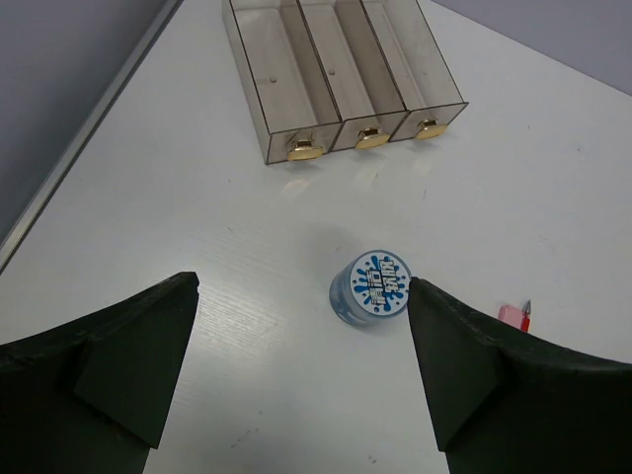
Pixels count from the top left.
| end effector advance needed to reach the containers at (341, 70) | 0.405 m. |
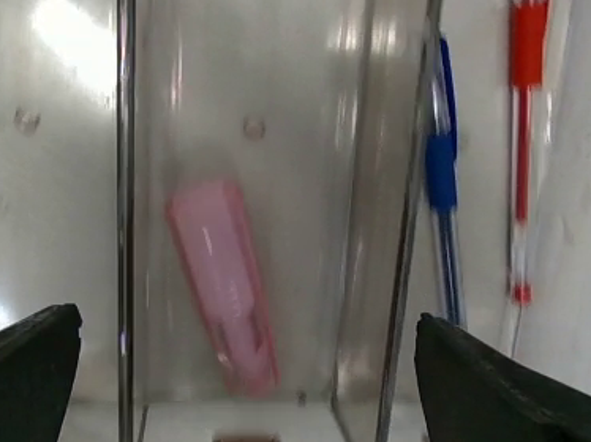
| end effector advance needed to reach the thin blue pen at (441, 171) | 0.087 m. |
